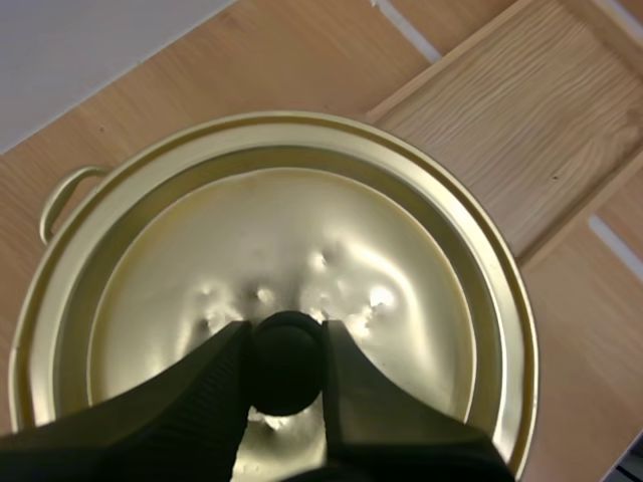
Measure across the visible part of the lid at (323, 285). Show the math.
Physical size ≈ 16.0 cm
Edge pixels: (43, 259), (527, 304)
Apparent size = √((527 − 43)² + (304 − 259)²) = 486 px
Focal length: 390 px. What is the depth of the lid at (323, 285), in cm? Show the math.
Distance from the camera = focal length × physical size ÷ apparent size = 390 × 16.0 ÷ 486 = 12.8 cm
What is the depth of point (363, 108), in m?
0.305
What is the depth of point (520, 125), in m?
0.304
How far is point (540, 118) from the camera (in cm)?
30.6
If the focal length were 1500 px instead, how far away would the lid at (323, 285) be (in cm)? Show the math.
Distance from the camera = focal length × physical size ÷ apparent size = 1500 × 16.0 ÷ 486 = 49.4 cm
